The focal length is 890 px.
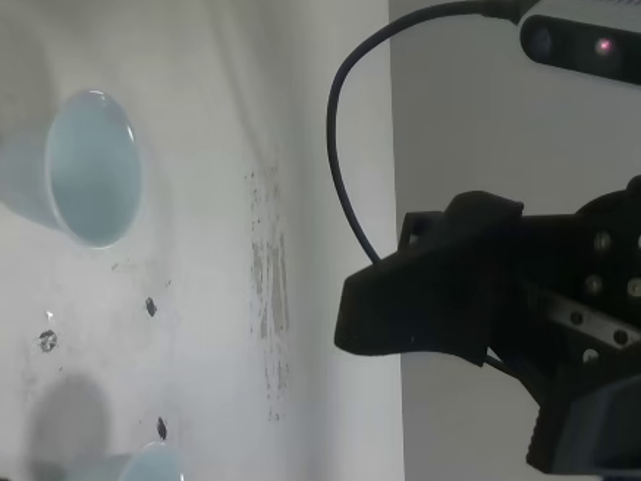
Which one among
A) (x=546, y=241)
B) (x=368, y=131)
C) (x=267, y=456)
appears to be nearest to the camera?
(x=546, y=241)

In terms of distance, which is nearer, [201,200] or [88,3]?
[88,3]

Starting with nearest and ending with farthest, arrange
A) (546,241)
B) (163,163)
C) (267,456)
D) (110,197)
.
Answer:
(546,241)
(110,197)
(163,163)
(267,456)

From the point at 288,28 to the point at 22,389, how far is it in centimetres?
34.5

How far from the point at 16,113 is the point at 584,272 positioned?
0.736ft

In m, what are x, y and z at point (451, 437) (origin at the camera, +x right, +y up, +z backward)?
(0.147, -0.222, -1.002)

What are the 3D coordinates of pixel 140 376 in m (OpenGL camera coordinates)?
(-0.089, -0.067, -0.436)

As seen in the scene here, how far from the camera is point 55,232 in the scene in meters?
0.38

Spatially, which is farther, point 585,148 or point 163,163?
point 585,148

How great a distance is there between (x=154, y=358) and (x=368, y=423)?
0.37 meters

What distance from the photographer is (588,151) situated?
87.4cm

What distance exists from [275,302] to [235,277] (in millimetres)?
62

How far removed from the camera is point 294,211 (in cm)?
62.4

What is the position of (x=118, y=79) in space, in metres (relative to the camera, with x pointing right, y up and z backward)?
(-0.095, 0.075, -0.423)

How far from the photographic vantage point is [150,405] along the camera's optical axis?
444 mm

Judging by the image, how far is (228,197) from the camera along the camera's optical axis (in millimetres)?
528

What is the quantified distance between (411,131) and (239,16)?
1.306 ft

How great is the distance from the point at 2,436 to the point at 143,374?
0.337ft

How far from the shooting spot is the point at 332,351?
69.3 centimetres

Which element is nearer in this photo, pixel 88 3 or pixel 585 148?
pixel 88 3

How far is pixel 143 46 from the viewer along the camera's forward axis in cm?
44.4

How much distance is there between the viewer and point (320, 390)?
66.9 centimetres

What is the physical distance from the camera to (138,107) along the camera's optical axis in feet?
1.44
